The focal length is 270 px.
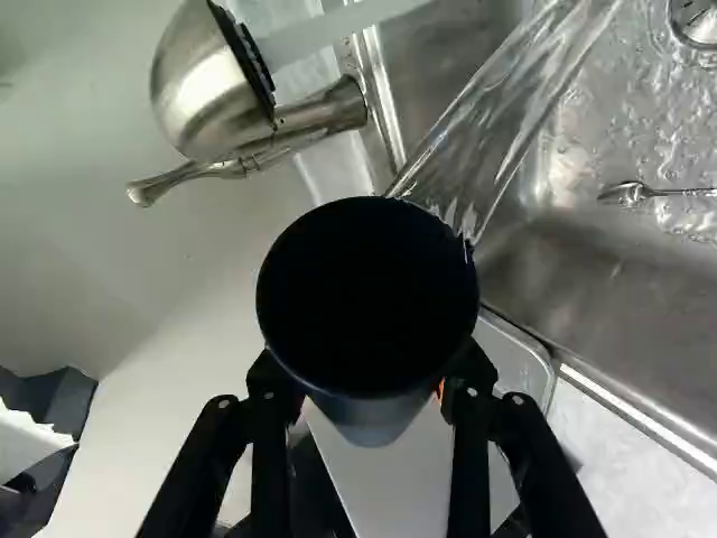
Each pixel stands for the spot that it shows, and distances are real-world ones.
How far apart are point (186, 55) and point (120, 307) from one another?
0.424m

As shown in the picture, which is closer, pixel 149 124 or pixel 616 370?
pixel 616 370

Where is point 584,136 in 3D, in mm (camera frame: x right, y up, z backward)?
(281, 189, -343)

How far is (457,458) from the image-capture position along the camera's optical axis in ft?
0.320

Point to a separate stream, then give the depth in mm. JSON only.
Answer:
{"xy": [337, 27], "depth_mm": 114}

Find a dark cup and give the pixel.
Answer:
(364, 296)

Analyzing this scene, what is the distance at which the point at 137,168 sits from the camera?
33.2 cm

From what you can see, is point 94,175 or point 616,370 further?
point 94,175

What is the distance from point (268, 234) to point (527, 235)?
0.418 m

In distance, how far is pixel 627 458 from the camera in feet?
0.971

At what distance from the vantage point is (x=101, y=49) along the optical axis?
0.901 ft

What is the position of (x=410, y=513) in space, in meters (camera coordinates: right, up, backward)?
(0.062, -0.343, -0.392)

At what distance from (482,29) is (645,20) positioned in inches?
6.25

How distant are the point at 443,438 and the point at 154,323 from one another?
0.503 meters

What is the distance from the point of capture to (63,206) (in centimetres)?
31.0

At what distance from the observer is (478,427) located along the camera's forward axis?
0.109 m

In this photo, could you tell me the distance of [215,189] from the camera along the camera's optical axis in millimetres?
385

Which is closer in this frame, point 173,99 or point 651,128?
point 173,99

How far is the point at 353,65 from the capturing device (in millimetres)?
298

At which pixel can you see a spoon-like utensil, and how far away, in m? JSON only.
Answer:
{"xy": [633, 194], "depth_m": 0.329}
